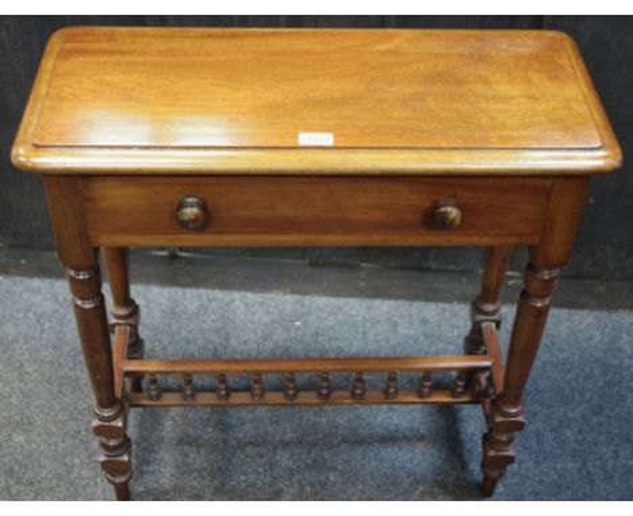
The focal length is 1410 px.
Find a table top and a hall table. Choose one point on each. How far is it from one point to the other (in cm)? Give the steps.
Table top: pixel (315, 103), depth ≈ 182.9 cm
Hall table: pixel (315, 189), depth ≈ 177.7 cm
Difference in the image plane ≈ 11.5 cm
Depth difference = 182.9 - 177.7 = 5.2 cm
Straight-line distance = √(difference in the image plane² + depth difference²) = √(11.5² + 5.2²) = 12.6 cm
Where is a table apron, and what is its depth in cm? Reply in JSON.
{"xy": [318, 211], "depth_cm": 179.8}
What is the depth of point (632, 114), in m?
2.388
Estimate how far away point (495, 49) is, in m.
1.948
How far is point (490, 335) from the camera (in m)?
2.317
